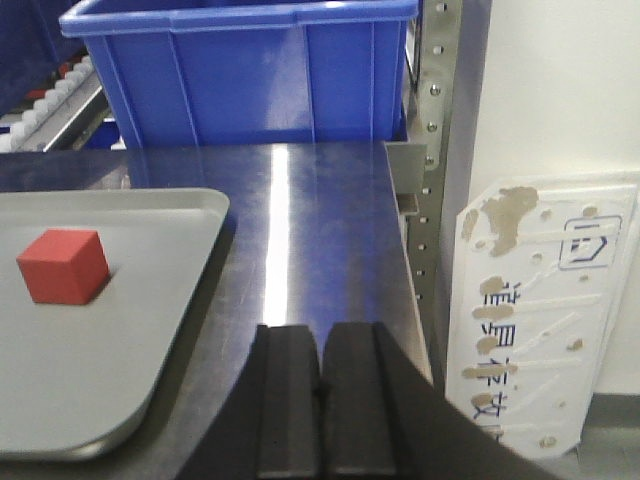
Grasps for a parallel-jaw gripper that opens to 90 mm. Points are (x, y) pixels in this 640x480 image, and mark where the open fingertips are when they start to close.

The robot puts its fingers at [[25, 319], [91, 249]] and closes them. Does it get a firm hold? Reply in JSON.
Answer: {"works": true}

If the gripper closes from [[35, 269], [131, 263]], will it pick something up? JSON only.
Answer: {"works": true}

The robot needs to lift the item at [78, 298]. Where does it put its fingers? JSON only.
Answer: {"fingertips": [[58, 315], [109, 251]]}

